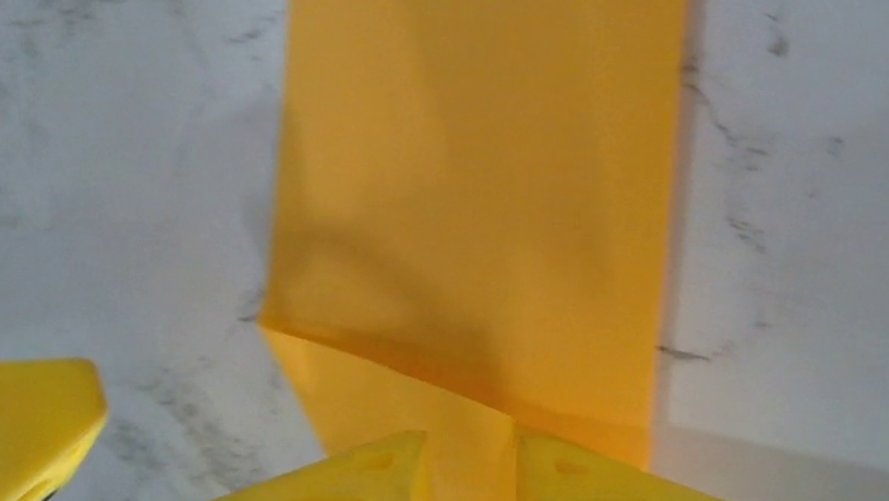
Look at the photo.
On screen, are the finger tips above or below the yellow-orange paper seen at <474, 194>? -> below
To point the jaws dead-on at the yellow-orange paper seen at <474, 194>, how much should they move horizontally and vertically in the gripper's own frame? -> 0.1 cm left, 3.1 cm up
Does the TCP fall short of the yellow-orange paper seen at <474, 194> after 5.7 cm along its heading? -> no
